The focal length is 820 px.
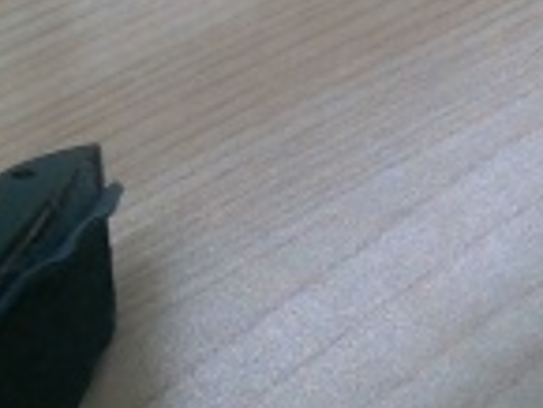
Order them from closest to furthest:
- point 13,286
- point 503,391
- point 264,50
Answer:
point 13,286 < point 503,391 < point 264,50

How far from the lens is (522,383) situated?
9.7 cm

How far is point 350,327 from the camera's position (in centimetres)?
10.1

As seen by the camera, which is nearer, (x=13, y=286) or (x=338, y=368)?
(x=13, y=286)

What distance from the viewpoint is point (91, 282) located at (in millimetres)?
85

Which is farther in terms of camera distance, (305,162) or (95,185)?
(305,162)

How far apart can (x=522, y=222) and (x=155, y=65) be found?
5.7 cm

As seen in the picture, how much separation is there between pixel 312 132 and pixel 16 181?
1.75 inches

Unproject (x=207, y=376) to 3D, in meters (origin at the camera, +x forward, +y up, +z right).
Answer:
(0.100, -0.021, -0.008)

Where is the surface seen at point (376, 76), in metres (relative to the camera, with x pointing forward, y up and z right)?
(0.118, 0.019, 0.015)

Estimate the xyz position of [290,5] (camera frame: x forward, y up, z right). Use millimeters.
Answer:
(124, 30, 3)

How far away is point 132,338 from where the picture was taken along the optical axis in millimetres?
103

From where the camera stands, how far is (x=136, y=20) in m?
0.12

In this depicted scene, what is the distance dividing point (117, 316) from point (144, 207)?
16 mm

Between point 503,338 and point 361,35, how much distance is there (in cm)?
5.0

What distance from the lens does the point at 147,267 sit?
107 millimetres

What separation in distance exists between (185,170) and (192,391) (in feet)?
0.10

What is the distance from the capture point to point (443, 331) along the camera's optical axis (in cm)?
10.0

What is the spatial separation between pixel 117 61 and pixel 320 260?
44mm

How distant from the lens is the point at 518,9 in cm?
12.1

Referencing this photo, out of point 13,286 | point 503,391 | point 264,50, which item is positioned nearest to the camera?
point 13,286

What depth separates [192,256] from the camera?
0.11 metres
